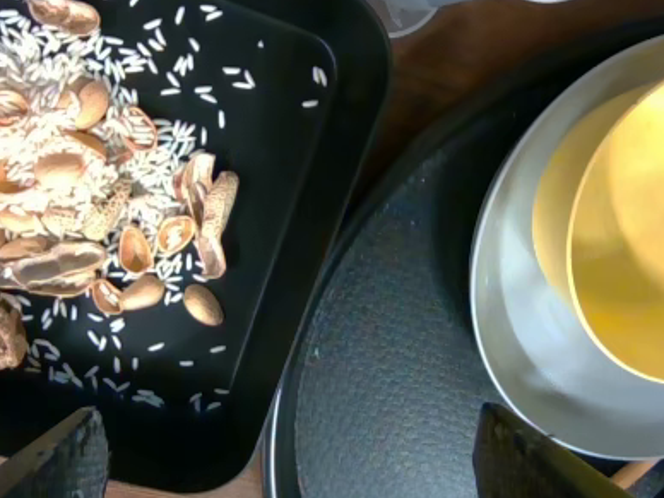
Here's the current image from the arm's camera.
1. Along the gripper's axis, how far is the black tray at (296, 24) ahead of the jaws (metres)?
0.150
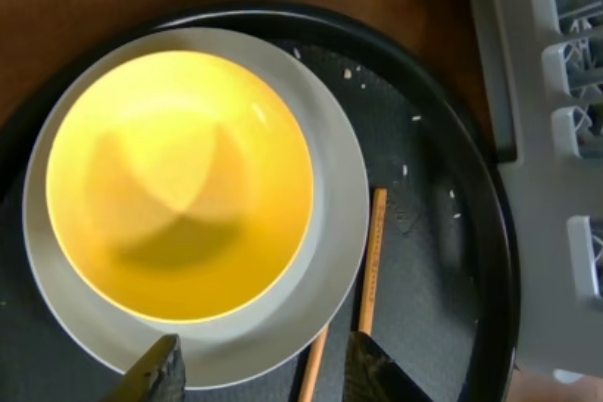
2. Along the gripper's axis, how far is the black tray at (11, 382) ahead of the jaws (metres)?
0.091
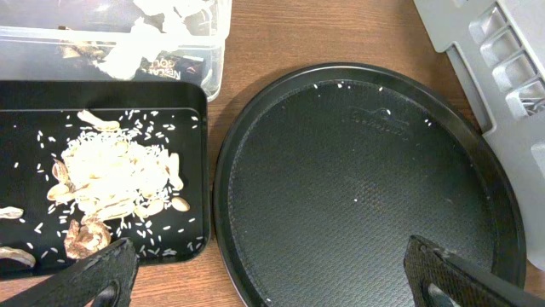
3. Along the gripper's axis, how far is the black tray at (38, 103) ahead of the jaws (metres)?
0.219
